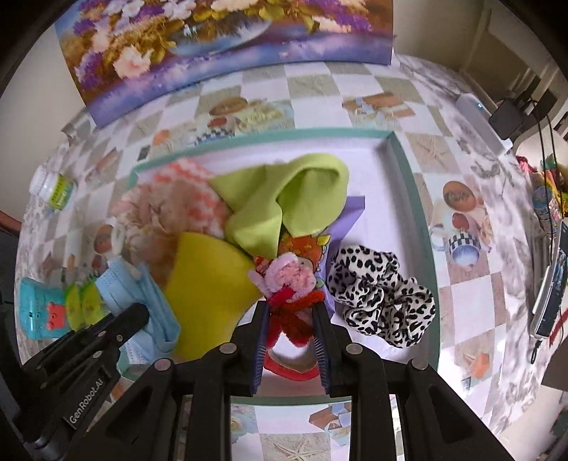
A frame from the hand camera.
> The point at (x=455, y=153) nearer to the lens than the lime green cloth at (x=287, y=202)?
No
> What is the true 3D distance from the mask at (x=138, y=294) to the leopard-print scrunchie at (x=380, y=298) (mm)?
About 179mm.
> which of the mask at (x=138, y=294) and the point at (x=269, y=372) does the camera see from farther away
The point at (x=269, y=372) is further away.
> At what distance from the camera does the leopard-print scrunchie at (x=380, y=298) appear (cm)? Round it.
14cm, roughly.
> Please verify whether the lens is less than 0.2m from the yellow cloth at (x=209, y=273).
Yes
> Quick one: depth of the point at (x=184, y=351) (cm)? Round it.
Approximately 14cm.
